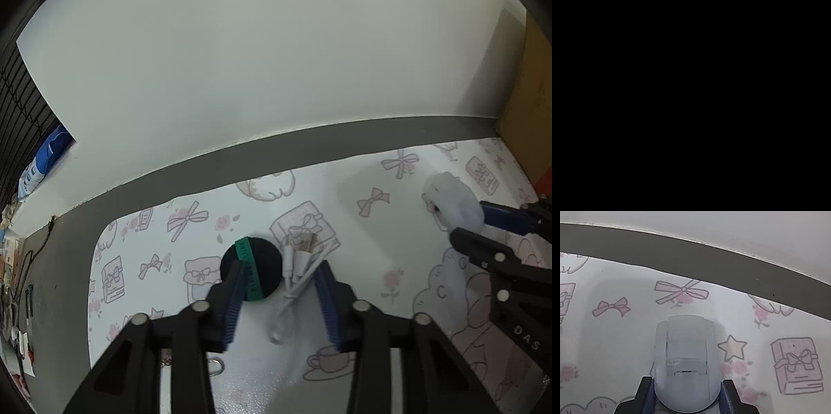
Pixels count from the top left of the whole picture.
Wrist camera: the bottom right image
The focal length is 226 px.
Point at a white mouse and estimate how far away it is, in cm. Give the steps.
Position in the image: (686, 367)
Opposite edges: (653, 366), (718, 362)
Span in the image = √((718 − 653)² + (366 − 362)²) = 65 px
True span ≈ 3.8 cm
Depth = focal length × true span ÷ span in the image = 226 × 3.8 ÷ 65 = 13.2 cm
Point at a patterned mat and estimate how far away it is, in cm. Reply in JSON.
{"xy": [611, 316], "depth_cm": 15.5}
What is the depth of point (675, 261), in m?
0.186
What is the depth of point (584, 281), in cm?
17.4
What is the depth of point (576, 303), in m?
0.161
